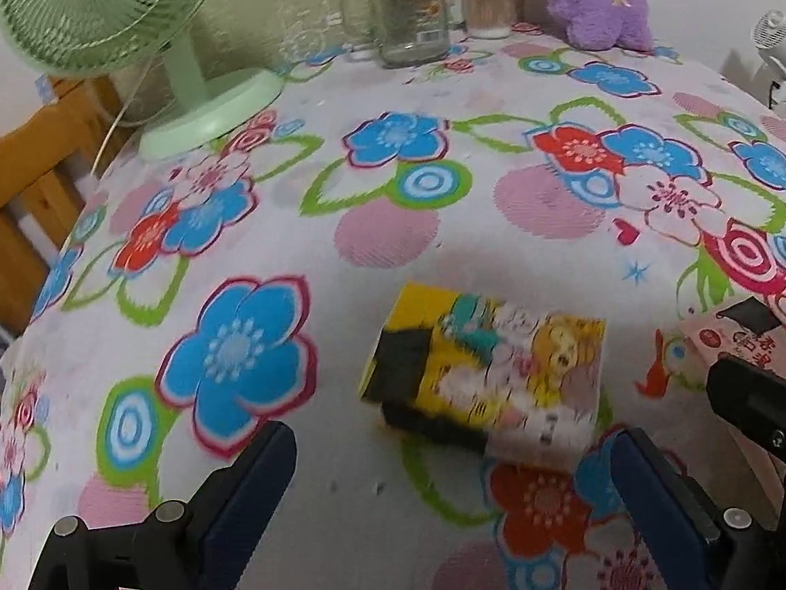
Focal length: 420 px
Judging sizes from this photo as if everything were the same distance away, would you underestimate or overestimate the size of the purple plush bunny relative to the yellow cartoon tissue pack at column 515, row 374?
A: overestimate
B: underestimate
B
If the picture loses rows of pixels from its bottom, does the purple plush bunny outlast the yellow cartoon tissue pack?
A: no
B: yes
B
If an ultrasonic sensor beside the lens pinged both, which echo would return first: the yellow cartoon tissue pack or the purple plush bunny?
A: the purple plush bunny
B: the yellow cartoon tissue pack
B
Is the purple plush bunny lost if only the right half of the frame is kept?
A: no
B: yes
A
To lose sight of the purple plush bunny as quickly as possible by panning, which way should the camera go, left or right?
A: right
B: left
B
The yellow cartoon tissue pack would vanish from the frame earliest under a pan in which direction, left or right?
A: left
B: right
A
